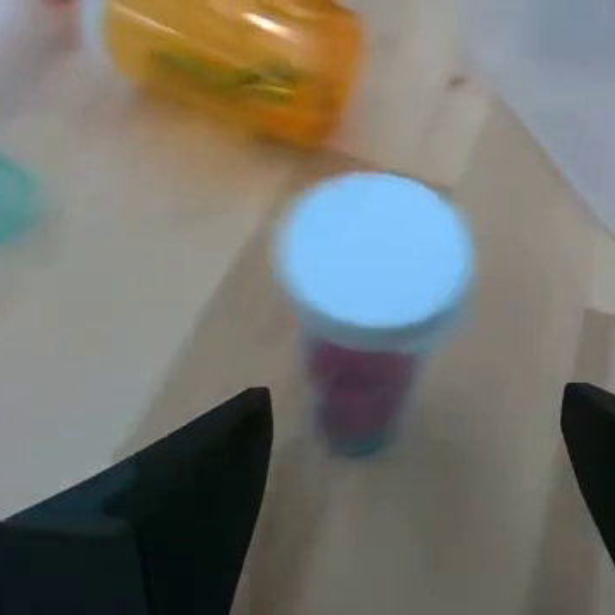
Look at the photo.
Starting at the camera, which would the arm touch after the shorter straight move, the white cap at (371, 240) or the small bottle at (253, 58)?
the white cap
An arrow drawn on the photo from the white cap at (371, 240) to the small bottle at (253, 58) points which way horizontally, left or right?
left
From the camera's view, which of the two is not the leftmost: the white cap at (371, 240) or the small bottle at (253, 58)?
the white cap
